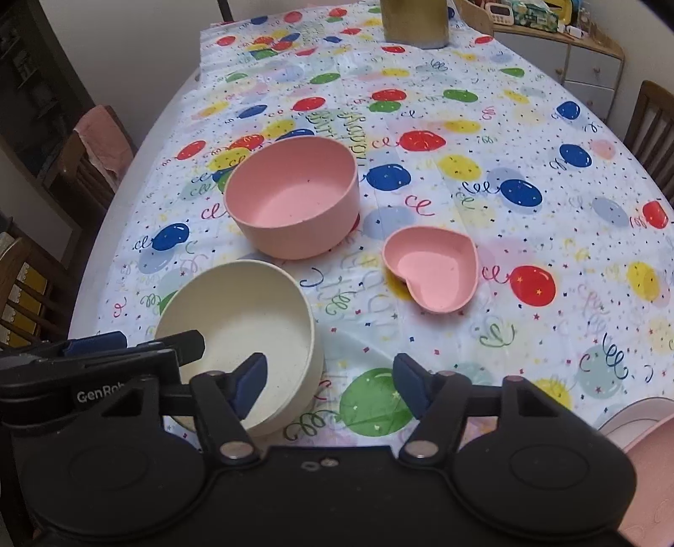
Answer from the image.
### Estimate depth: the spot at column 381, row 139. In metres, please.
0.325 m.

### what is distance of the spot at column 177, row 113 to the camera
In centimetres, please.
50.2 cm.

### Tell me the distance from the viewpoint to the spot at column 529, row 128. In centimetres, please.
30.5 cm.

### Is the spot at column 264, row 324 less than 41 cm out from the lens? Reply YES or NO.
YES.

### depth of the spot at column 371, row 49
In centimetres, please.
45.7 cm.

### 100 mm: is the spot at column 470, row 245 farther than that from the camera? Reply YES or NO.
YES.

